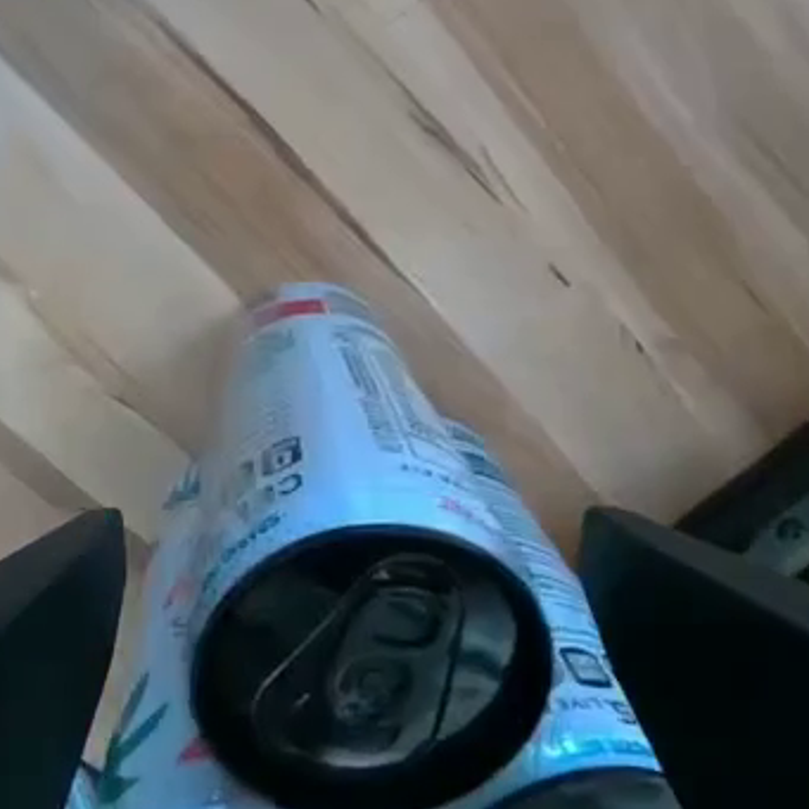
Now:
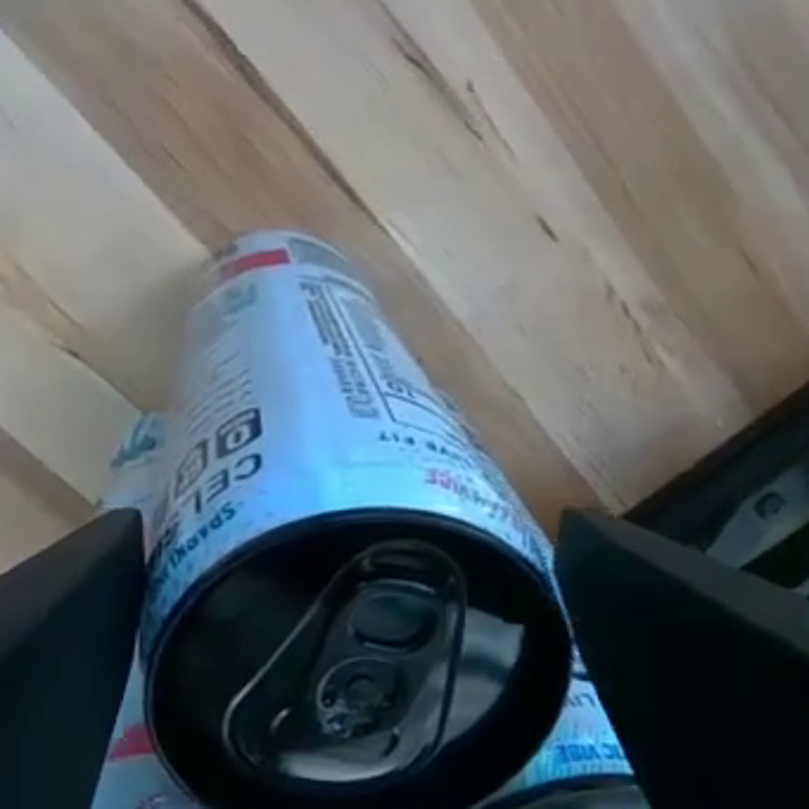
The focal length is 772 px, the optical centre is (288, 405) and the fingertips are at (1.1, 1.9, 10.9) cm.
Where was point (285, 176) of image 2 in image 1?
[314, 235]
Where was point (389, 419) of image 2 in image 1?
[410, 454]
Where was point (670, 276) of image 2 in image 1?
[680, 314]
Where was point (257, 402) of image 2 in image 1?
[297, 431]
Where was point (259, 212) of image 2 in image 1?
[290, 266]
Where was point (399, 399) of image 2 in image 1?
[419, 439]
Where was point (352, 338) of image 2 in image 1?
[380, 382]
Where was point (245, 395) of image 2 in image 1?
[286, 425]
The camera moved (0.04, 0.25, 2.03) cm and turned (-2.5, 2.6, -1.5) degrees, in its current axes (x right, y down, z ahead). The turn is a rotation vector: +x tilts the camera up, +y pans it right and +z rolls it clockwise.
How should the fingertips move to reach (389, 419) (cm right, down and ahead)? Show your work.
Match in image 1: (410, 454)
Lens distortion: small, but there's too little parallax to triangulate reliably
Estimated depth ~ 10.8 cm
Right of the camera = (x - centre x) * depth / focal length = (389 - 288) * 10.8 / 772 = 1.4 cm
Down from the camera = (y - centre y) * depth / focal length = (419 - 405) * 10.8 / 772 = 0.2 cm
From the fingertips = (right, down, depth) - fingertips = (1.4, 0.2, 10.8) - (1.1, 1.9, 10.9) = (0.3, -1.7, -0.1) cm
If I closed now, would that point be between the fingertips? maybe
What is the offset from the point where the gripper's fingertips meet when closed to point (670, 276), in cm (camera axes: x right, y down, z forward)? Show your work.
Match in image 1: (680, 314)
Lens distortion: small
Without the rotation = (680, 314) rotated by (2.5, -2.6, 1.5) degrees = (642, 292)
Parallax in x = 642 - 670 = -28 px
Pixels from centre = 642 - 288 = 354 px
Depth = (focal length * move right - pixels from centre * move ahead) / parallax = (772 * 0.04 - 354 * 2.03) / (-28) = (30.88 - 718.62) / (-28) = -687.74 / (-28) = 24.6 cm
Right of the camera ~ 12.3 cm
Down from the camera ~ -4.2 cm
From the fingertips = (right, down, depth) - fingertips = (12.3, -4.2, 24.6) - (1.1, 1.9, 10.9) = (11.2, -6.1, 13.7) cm
If I closed now, would that point be between the fingertips? no
